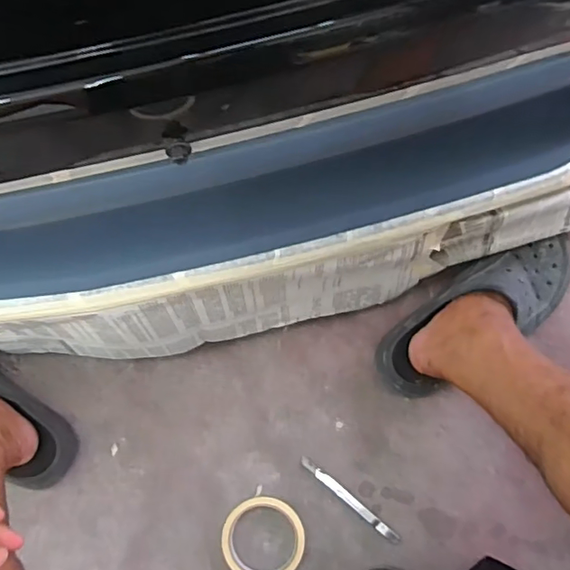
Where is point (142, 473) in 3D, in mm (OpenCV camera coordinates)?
(-178, 237, 642)

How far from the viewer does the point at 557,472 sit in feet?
1.501

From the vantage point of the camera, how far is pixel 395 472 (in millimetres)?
639

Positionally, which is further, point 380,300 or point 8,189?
point 380,300

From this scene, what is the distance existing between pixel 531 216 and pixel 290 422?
36.5 cm

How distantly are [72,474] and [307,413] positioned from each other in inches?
11.95

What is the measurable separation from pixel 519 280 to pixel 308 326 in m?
0.262

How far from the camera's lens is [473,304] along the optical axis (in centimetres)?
60.2

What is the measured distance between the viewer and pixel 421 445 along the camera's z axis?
649mm

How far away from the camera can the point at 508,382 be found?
53.4cm

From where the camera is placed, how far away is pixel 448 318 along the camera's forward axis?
1.999 feet

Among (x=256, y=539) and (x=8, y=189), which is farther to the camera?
(x=256, y=539)

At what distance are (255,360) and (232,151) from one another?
14.89 inches

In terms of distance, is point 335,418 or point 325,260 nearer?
point 325,260

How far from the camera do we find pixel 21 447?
1.961 ft

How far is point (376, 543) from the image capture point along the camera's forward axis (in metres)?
0.607

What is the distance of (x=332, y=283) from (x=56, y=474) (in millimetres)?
401

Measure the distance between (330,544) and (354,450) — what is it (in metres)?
0.115

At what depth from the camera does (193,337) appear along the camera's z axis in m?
0.628

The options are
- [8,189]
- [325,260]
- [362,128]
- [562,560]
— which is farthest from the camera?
[562,560]

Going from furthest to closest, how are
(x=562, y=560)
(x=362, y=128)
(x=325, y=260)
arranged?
(x=562, y=560) → (x=325, y=260) → (x=362, y=128)

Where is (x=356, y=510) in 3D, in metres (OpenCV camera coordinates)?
(0.087, 0.274, 0.618)

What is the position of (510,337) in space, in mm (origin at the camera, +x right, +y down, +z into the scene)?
(240, 59, 566)
